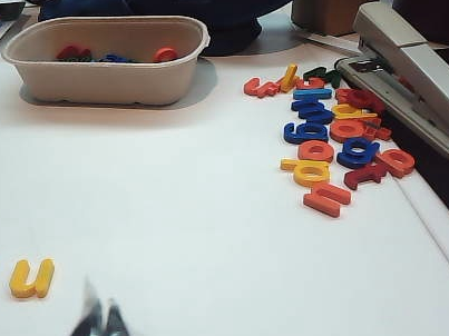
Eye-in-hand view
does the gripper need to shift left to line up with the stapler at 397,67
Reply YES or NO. NO
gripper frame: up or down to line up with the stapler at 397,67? down
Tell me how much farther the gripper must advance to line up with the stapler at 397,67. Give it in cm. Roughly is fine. 31 cm
